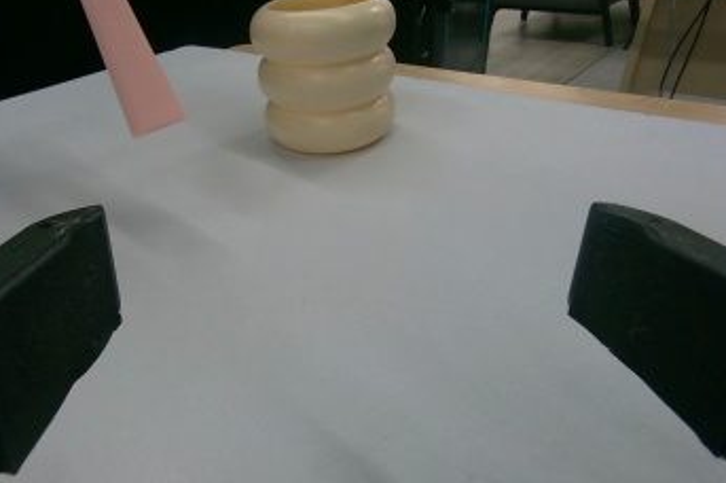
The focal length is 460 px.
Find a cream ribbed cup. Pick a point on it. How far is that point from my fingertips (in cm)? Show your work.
Where the fingertips would meet: at (346, 255), depth ≈ 11.2 cm
Cream ribbed cup: at (322, 32), depth ≈ 28.9 cm
Ahead = object depth - fingertip depth = 28.9 - 11.2 = 17.7 cm
Right of the fingertips ≈ -0.1 cm
Down from the fingertips ≈ -13.0 cm
Total distance = √(ahead² + right² + down²) = √(17.7² + (-0.1)² + (-13.0)²) = 22.0 cm
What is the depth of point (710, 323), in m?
0.065
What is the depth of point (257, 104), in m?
0.449
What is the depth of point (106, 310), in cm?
8.4
